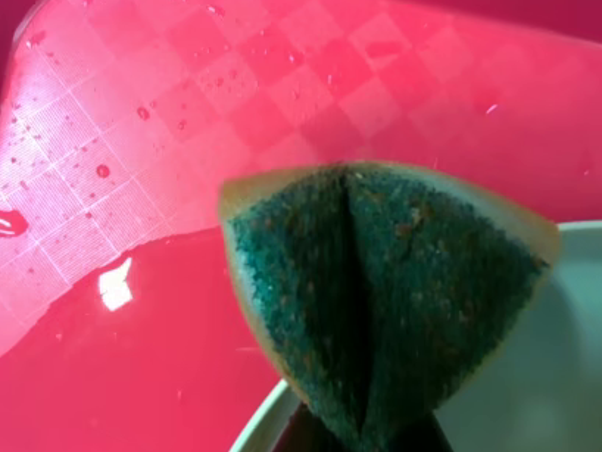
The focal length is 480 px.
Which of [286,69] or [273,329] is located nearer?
[273,329]

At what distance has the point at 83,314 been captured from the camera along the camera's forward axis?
11.5cm

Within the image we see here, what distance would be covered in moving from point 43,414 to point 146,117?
7.0 cm

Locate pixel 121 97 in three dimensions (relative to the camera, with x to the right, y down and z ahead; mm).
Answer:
(-42, -30, 119)

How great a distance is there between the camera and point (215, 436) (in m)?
0.112

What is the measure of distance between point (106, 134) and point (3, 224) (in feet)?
0.098

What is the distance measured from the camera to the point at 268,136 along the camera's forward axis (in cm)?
11.9

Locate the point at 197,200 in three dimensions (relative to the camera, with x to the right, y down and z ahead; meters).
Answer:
(-0.024, -0.006, 0.117)

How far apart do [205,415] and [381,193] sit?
0.071m

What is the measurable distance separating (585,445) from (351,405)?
0.077m

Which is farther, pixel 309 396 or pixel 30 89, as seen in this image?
pixel 30 89

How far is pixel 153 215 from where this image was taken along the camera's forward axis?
0.117m

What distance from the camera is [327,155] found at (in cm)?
11.8

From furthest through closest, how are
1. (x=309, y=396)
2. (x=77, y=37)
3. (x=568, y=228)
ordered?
(x=77, y=37) → (x=568, y=228) → (x=309, y=396)

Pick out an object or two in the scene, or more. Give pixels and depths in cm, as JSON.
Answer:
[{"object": "folded green sponge", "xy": [387, 289], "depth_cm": 7.1}]

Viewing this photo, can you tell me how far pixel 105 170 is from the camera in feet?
0.386

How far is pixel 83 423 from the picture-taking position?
11.3cm

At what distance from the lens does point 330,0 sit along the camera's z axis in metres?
0.122
